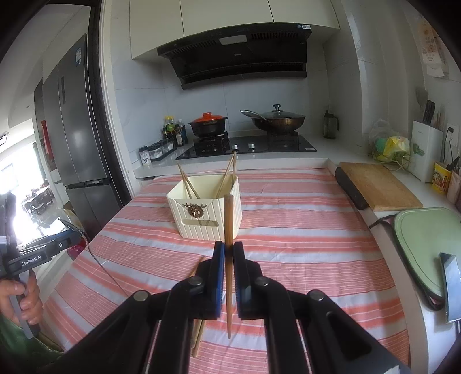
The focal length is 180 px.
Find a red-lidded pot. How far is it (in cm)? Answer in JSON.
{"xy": [207, 123], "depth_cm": 95.5}
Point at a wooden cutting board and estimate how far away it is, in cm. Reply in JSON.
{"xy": [377, 187], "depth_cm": 39.0}
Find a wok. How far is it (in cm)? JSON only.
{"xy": [277, 119], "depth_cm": 81.5}
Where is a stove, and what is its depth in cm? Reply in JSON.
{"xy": [248, 146], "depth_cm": 94.0}
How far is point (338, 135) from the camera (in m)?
0.948
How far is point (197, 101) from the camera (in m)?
1.202
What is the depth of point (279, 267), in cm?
33.6
